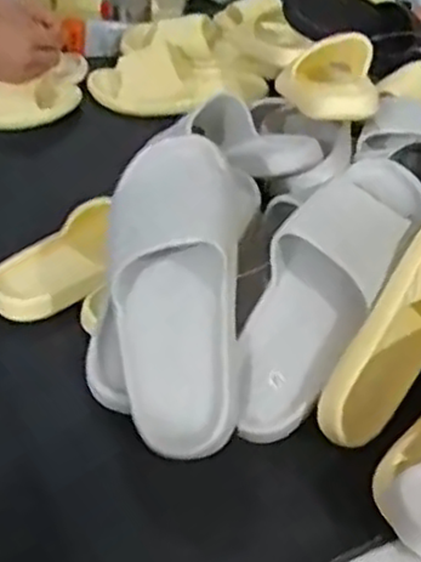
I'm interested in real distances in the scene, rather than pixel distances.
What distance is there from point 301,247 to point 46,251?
273 mm

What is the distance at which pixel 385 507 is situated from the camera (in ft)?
1.791

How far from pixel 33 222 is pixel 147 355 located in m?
0.525

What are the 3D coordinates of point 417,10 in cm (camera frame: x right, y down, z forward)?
(39.9, -51.6, 152.3)

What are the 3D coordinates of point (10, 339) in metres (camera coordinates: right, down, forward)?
(-0.188, 0.056, 0.734)

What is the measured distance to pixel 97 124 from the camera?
1.083 metres

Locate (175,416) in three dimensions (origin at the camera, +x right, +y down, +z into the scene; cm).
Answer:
(-2.8, 11.1, 62.2)

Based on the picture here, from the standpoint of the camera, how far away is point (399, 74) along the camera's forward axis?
1.028 metres

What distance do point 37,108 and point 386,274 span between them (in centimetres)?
58.8

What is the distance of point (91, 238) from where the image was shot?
781 millimetres

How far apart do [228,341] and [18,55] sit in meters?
0.603

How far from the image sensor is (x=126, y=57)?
3.758 ft

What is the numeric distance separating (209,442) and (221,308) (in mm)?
109

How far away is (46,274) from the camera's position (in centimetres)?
75.5

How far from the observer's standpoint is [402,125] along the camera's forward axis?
854mm

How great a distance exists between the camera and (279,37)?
1.131 m

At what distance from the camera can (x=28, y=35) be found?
106.1 centimetres

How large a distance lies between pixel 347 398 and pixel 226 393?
3.86 inches
